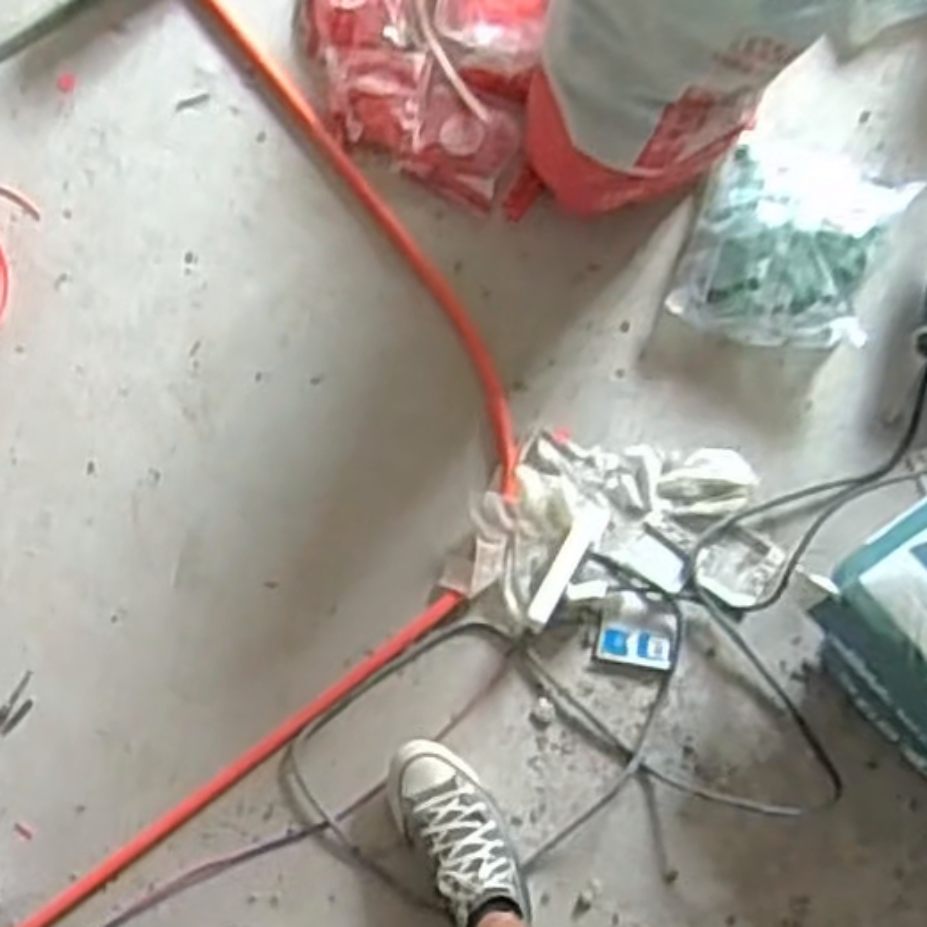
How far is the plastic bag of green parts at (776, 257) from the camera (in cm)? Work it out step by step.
Edge pixels: (825, 152), (756, 349)
Physical size ≈ 25.2 cm
Size in pixels = sqrt((825 - 756)^2 + (349 - 152)^2) = 209 px
Focal length ≈ 1180 px
Depth = focal length * physical size / size in pixels = 1180 * 25.2 / 209 = 142.3 cm
